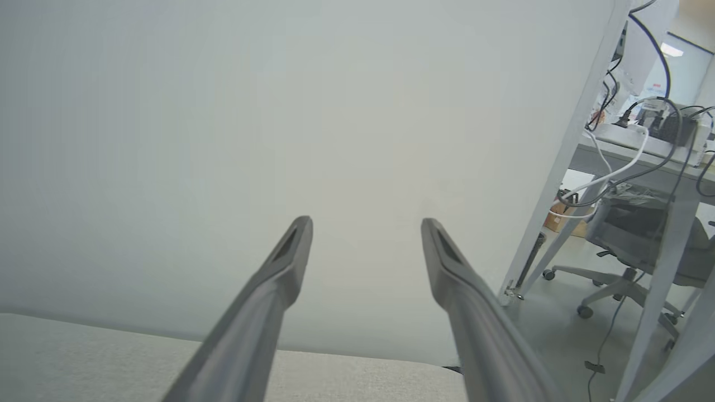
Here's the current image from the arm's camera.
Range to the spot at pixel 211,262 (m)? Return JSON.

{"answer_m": 0.416}

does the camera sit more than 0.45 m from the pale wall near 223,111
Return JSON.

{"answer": false}

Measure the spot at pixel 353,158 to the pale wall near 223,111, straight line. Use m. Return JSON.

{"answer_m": 0.177}

